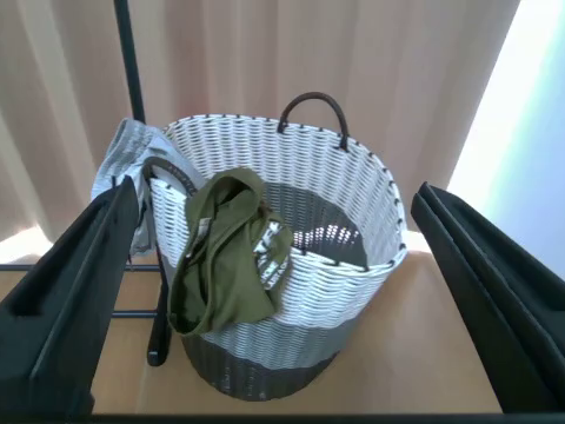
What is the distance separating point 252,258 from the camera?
0.45 meters

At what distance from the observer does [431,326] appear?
3.202ft

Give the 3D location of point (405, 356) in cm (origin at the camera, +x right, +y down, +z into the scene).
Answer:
(28.3, 33.6, 90.9)

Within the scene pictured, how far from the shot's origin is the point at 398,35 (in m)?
0.87

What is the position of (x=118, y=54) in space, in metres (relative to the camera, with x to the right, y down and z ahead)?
(-0.353, -0.338, 0.785)

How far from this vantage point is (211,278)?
459mm

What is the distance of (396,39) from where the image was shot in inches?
34.44

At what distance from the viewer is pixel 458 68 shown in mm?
921

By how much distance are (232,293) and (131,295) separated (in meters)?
0.54

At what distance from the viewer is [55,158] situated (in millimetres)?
887

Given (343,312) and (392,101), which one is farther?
(392,101)

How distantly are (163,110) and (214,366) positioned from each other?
52.5 centimetres

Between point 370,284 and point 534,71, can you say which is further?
point 534,71

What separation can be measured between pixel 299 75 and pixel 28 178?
698mm

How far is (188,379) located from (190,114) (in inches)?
23.38

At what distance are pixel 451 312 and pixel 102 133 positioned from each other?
3.214ft

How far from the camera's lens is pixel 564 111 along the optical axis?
0.78 meters

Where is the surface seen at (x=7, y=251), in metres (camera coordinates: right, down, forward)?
(-0.746, 0.108, 0.962)

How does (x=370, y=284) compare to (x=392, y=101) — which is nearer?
(x=370, y=284)

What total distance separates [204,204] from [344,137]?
1.097 feet

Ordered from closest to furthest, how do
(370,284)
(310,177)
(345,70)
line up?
1. (370,284)
2. (310,177)
3. (345,70)

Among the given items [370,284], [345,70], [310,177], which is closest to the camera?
[370,284]

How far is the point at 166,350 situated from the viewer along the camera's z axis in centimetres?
79.4
